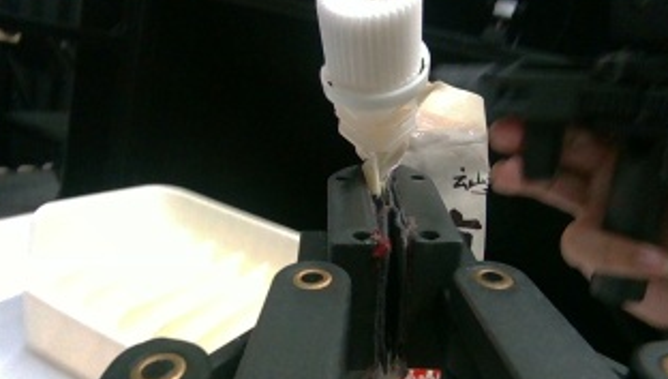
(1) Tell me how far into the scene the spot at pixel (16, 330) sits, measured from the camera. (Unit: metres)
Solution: 0.316
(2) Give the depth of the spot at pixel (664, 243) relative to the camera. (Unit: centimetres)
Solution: 22.0
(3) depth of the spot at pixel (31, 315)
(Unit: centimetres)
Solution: 28.6
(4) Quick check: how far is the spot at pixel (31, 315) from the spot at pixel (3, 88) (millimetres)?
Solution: 2103
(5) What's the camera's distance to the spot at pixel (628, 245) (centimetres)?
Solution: 21.0
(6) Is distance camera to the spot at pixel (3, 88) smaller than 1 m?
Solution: no
